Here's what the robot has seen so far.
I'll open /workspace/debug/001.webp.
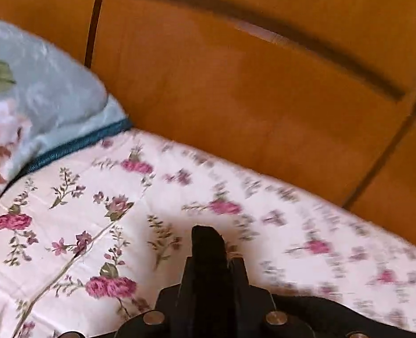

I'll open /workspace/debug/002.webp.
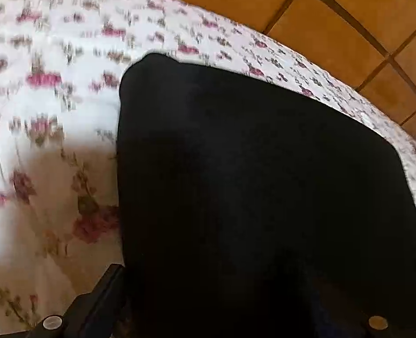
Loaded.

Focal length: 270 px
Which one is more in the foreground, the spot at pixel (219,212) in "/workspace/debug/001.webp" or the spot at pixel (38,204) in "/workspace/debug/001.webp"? the spot at pixel (38,204) in "/workspace/debug/001.webp"
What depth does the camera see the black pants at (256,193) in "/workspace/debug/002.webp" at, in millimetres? around 145 mm
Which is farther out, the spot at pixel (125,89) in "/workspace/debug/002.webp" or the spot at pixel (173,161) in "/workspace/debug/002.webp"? the spot at pixel (125,89) in "/workspace/debug/002.webp"
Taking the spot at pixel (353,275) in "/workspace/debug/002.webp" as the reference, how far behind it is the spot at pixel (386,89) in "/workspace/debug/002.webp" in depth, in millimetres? around 583 mm
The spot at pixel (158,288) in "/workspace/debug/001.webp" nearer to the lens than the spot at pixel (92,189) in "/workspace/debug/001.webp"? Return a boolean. true
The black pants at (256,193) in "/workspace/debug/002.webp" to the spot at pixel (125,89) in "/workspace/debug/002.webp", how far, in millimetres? around 114 mm
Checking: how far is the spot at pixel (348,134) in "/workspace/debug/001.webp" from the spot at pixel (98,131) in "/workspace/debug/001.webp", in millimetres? around 276 mm
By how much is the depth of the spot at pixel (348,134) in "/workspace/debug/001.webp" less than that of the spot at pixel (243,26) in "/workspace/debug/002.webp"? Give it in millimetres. 174 mm
